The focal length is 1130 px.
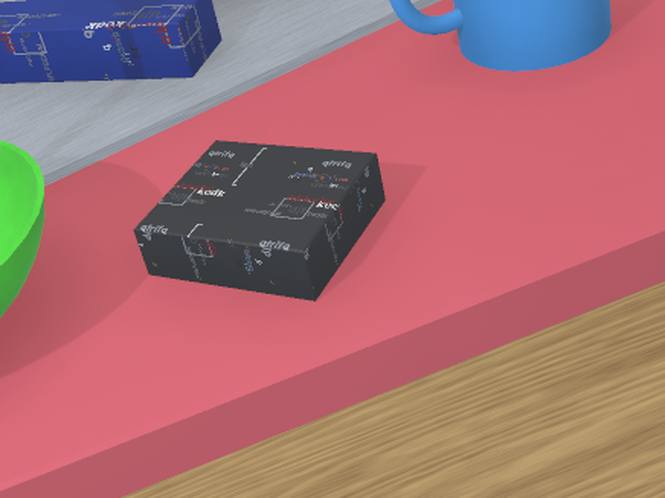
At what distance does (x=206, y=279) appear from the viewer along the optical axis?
1.623 feet

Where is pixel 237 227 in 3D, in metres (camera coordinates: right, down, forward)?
(-0.041, -0.009, 0.480)

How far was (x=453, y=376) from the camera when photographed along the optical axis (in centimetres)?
167.1

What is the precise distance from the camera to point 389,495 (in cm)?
150.8

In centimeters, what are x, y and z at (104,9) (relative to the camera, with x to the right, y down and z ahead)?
(-13.7, -14.5, 67.2)

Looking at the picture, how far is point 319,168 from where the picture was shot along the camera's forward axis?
507 millimetres

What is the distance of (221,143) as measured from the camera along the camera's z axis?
1.779ft

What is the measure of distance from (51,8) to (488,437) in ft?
3.399

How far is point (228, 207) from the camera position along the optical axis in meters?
0.495

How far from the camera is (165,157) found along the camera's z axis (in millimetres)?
598

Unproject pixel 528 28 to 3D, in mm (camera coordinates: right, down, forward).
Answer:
(99, -112, 584)

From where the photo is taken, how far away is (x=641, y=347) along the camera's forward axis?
5.422 ft

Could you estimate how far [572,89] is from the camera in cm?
57.5
